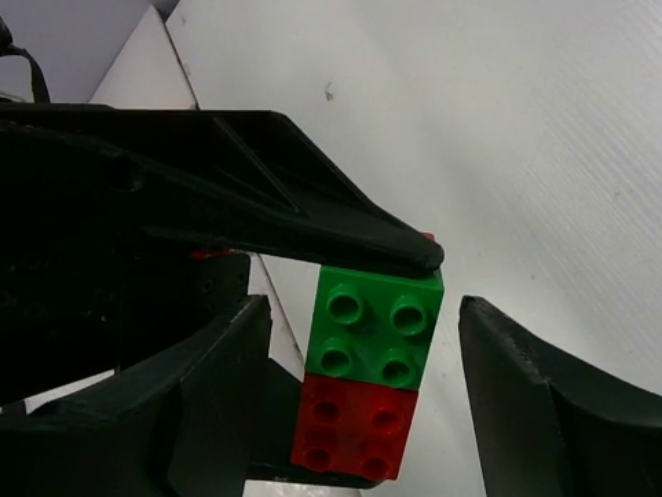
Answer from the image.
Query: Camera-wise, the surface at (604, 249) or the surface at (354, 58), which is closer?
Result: the surface at (604, 249)
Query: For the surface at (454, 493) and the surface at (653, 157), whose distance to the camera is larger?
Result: the surface at (454, 493)
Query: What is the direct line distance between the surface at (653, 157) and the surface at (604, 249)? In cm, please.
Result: 5.7 centimetres
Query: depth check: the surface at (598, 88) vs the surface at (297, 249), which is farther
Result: the surface at (598, 88)
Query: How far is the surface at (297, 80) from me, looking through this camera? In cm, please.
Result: 48.5 centimetres
